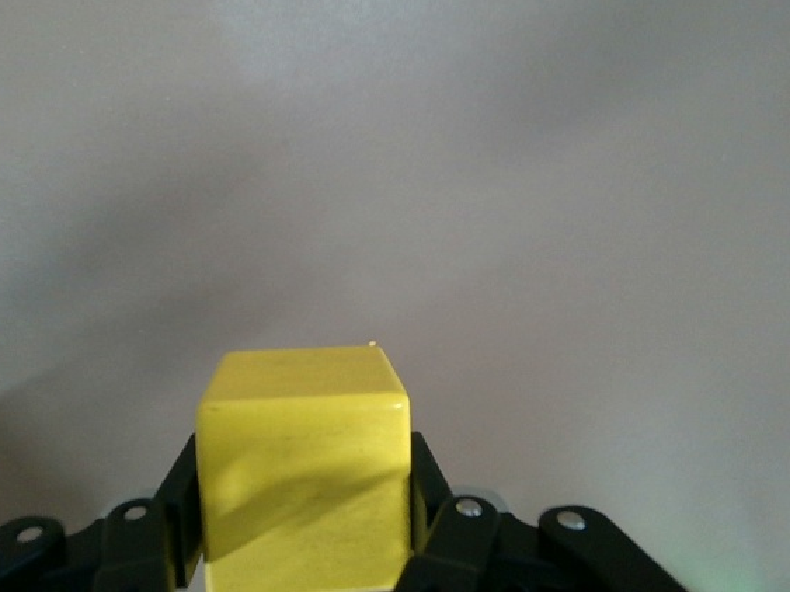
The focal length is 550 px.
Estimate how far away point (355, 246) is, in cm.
39.8
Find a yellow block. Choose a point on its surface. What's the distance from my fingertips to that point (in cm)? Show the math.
Where the fingertips would meet: pixel (308, 455), depth: about 16.4 cm
Yellow block: pixel (302, 427), depth: about 12.1 cm
Forward = object depth - fingertip depth = 12.1 - 16.4 = -4.3 cm
Right of the fingertips: about 0.1 cm
Down from the fingertips: about -2.2 cm
Straight-line distance = sqrt(forward^2 + right^2 + down^2) = sqrt((-4.3)^2 + 0.1^2 + (-2.2)^2) = 4.8 cm
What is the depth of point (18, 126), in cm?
33.9
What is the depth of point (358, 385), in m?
0.131
